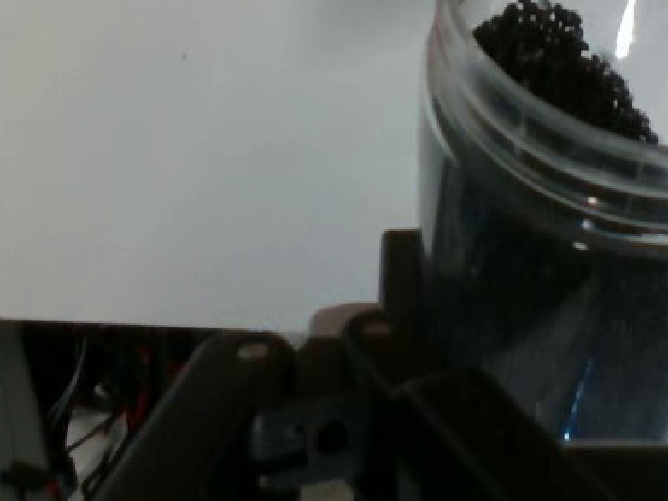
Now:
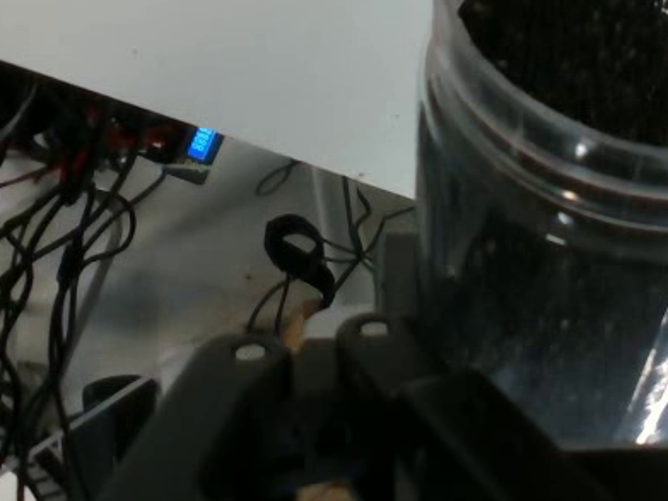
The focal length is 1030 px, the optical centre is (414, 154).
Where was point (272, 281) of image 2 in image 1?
hidden
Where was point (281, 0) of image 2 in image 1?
[326, 192]
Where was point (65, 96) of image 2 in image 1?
[115, 341]
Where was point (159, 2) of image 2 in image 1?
[219, 226]
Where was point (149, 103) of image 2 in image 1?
[225, 322]
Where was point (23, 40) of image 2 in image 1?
[102, 298]
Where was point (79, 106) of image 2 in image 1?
[130, 347]
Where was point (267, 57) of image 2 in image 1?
[324, 247]
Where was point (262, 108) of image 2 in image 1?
[328, 296]
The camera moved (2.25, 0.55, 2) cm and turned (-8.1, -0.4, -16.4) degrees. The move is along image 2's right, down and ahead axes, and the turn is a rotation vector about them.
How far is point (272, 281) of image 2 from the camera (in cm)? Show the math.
Match in image 1: hidden, so can't triangulate
Estimated depth ≈ 177.3 cm
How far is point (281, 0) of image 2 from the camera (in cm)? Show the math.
Match in image 1: (326, 192)
Lens distortion: small
Without the rotation = (326, 192) rotated by (8.1, 0.4, 16.4) degrees = (346, 22)
Parallax in x = 346 - 281 = 65 px
Pixels from centre = 346 - 414 = -68 px
Depth = (focal length * move right - pixels from centre * move ahead) / parallax = (1030 * 2.25 - (-68) * 2) / 65 = (2317.5 - (-136)) / 65 = 2453.5 / 65 = 37.7 cm
